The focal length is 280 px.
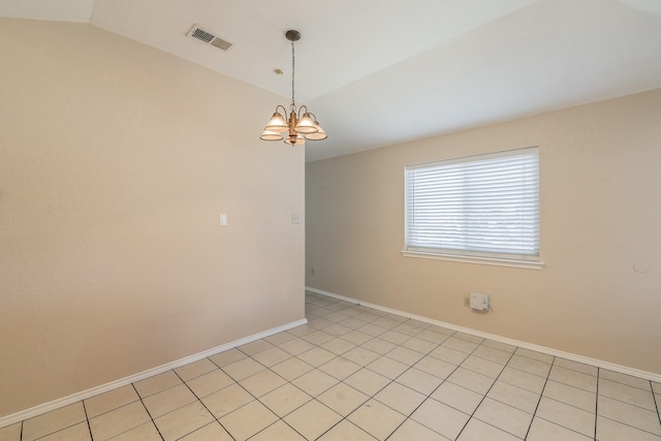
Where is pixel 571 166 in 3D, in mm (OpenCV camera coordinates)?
(2256, -502, 2654)

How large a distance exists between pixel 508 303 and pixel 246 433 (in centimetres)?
277

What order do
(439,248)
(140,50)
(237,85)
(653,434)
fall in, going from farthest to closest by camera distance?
(439,248) → (237,85) → (140,50) → (653,434)

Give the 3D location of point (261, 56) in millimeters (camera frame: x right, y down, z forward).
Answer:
(-603, -1441, 2490)

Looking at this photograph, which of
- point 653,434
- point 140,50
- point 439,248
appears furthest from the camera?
point 439,248

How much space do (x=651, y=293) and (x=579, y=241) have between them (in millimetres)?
598

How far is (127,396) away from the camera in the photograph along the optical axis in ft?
6.93

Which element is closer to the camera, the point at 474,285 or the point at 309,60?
the point at 309,60

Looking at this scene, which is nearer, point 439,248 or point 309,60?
point 309,60

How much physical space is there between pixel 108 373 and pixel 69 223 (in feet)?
3.85

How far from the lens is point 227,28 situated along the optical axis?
6.97ft

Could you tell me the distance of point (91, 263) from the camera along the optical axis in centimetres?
211

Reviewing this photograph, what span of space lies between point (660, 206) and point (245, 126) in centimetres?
371

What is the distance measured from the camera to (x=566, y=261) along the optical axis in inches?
106

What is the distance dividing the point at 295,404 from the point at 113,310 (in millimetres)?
1569

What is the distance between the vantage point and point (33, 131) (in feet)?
6.21

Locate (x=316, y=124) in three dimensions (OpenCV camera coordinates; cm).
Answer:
(-10, -66, 194)

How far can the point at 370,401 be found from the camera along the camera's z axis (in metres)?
2.06

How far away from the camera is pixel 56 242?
1.97 m

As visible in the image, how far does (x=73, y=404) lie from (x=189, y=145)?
7.02 ft

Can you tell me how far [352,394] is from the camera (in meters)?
2.14

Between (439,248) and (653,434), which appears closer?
(653,434)

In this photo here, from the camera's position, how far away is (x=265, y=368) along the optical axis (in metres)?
2.52
